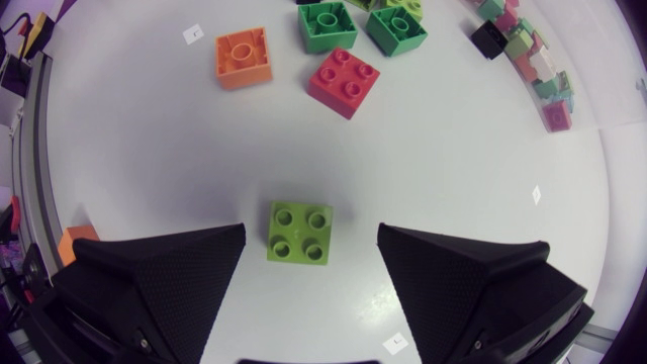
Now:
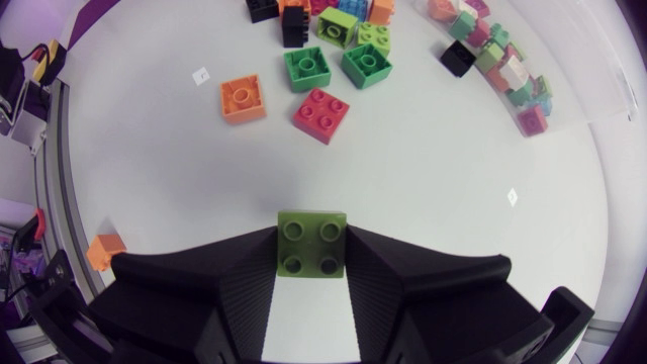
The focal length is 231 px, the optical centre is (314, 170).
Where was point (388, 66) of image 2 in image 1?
[423, 33]
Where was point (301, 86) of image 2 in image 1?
[319, 46]
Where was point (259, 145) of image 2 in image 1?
[261, 115]
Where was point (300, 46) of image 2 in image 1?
[317, 2]
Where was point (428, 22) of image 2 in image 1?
[456, 0]
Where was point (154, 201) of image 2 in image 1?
[129, 185]
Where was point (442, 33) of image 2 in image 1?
[470, 12]
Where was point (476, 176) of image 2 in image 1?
[506, 170]
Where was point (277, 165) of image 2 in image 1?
[284, 142]
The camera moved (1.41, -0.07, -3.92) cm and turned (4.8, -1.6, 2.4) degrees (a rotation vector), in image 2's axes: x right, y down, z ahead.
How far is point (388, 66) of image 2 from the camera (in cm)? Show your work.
In image 1: (423, 33)
Lens distortion: too large to triangulate
Estimated depth ~ 17.7 cm
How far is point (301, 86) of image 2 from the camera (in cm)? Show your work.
In image 1: (319, 46)
Lens distortion: too large to triangulate
Estimated depth ~ 17.8 cm
